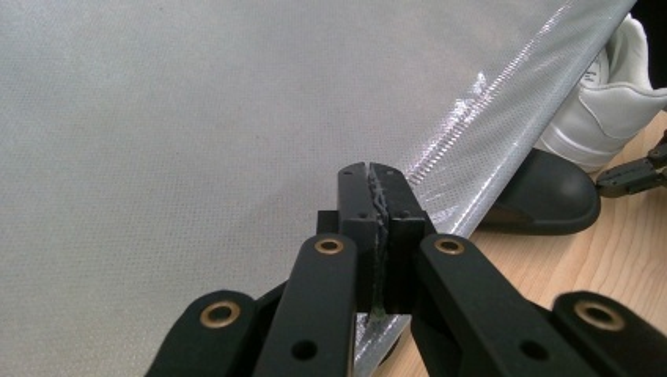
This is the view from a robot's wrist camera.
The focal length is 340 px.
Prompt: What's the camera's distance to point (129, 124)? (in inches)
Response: 6.3 inches, roughly.

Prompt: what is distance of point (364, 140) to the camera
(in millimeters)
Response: About 167 millimeters from the camera.

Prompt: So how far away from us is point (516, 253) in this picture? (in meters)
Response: Maybe 0.314 meters.

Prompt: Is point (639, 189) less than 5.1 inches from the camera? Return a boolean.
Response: False

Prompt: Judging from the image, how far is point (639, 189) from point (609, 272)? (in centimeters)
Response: ~8.0 centimeters

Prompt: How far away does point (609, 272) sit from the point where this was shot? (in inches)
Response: Its depth is about 12.3 inches.

